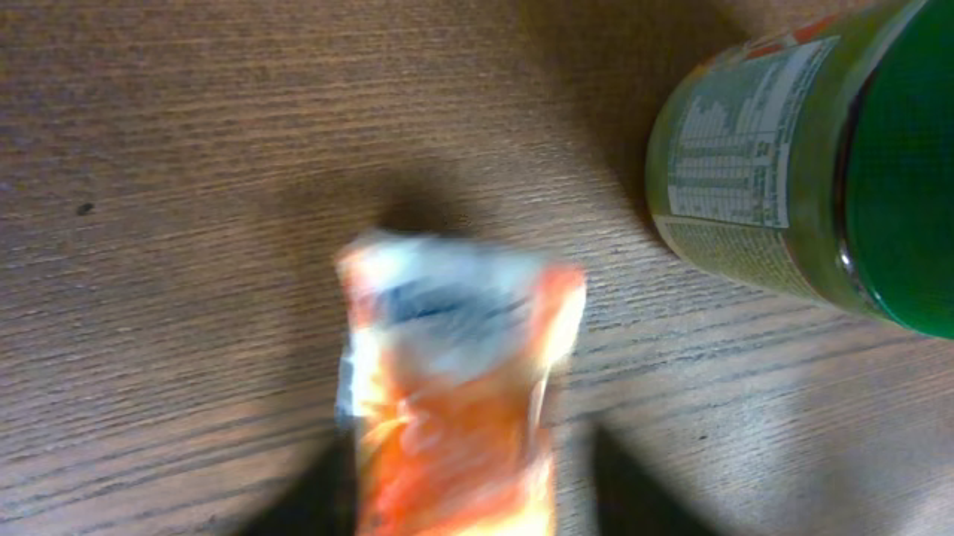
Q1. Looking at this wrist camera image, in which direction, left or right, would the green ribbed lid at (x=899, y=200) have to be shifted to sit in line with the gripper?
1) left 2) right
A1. 1

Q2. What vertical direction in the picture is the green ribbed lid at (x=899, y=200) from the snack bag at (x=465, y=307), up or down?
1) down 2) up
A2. 2

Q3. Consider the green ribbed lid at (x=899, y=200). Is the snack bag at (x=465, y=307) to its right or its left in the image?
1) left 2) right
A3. 1

